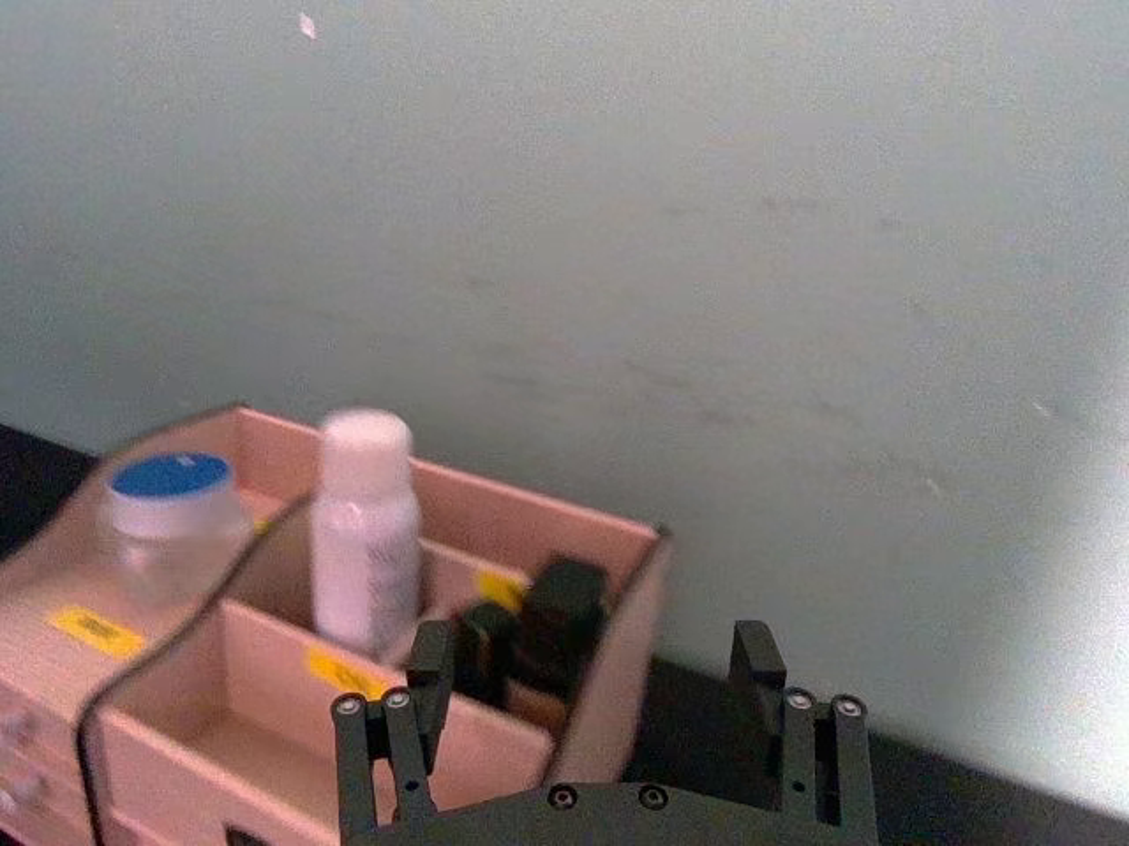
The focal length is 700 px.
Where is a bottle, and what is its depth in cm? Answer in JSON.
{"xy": [366, 510], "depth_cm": 27.2}
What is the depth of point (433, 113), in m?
0.41
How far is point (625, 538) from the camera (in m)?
0.33
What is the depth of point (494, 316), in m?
0.44
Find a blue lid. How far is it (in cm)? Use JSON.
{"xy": [179, 474], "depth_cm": 32.9}
